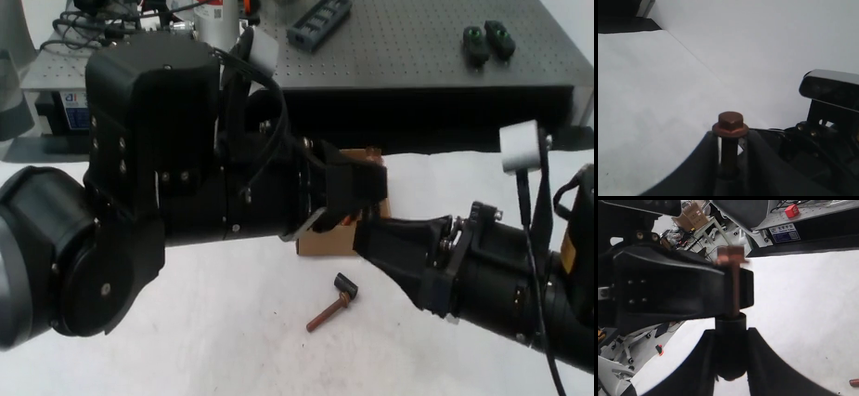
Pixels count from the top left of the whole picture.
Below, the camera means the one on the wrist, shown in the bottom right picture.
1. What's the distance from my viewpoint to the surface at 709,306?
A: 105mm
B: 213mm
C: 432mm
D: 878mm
A: 105mm
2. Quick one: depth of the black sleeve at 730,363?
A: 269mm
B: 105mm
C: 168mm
B: 105mm
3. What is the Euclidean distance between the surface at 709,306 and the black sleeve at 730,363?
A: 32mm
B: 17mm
A: 32mm
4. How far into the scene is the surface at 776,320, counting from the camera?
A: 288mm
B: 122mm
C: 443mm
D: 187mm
C: 443mm
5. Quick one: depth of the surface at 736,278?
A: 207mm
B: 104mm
B: 104mm
